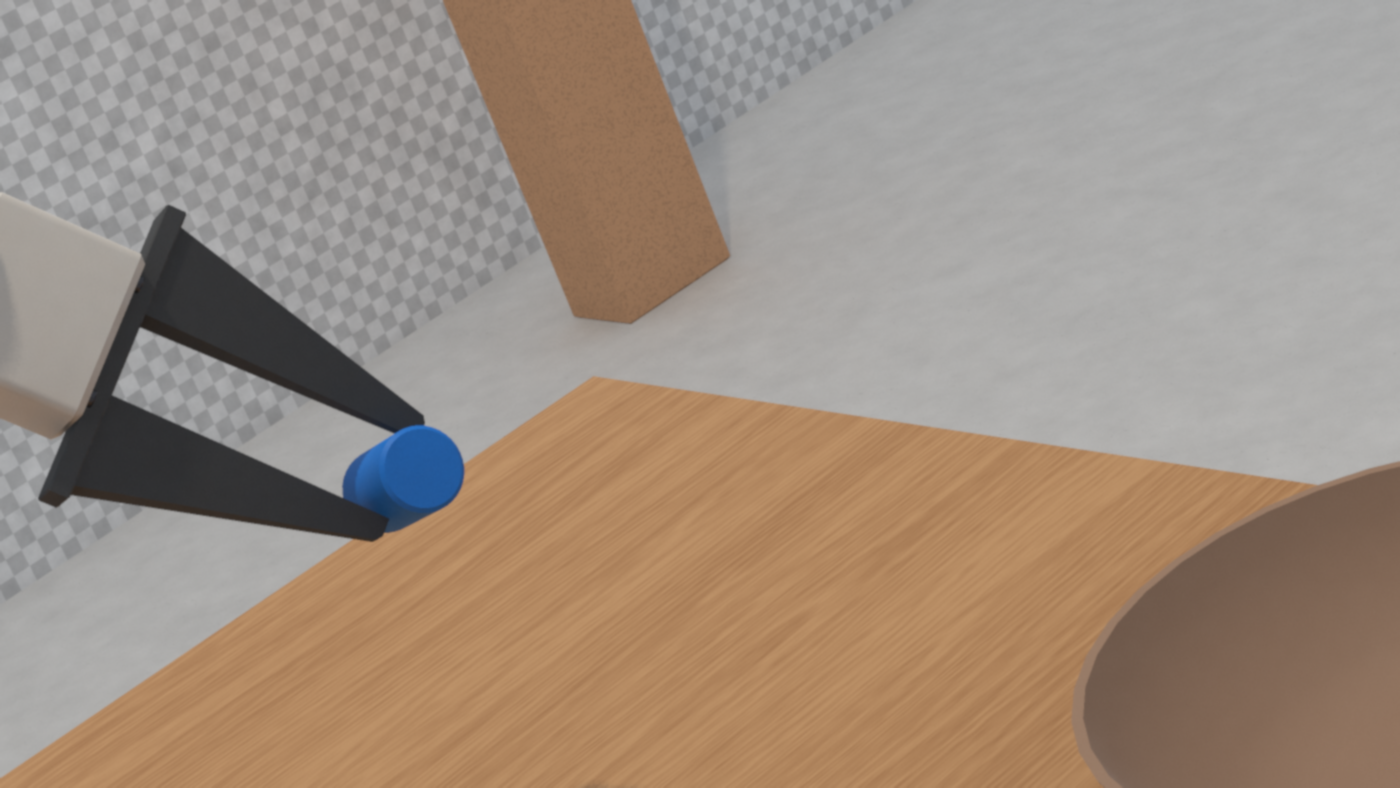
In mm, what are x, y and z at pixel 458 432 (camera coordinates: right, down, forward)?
(-318, 51, 3739)

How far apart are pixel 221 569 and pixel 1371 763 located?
3.004 metres

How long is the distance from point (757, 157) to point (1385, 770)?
3.640 metres

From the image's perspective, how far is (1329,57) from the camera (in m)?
3.824

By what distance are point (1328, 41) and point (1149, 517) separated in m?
3.133

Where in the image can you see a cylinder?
(406, 476)

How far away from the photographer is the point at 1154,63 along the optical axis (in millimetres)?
4053

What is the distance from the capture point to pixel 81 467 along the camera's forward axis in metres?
0.749

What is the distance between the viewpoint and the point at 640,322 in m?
3.863

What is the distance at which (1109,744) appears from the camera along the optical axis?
0.698 meters

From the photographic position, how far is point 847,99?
4412mm

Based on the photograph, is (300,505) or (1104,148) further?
(1104,148)

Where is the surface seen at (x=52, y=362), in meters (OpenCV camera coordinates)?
(-0.169, -0.008, 0.741)

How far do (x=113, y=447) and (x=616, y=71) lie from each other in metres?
3.089

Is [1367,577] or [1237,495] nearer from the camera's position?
[1367,577]

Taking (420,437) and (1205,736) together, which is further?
(420,437)

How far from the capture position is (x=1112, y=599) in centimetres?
83.9

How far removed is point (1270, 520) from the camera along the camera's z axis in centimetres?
75.4
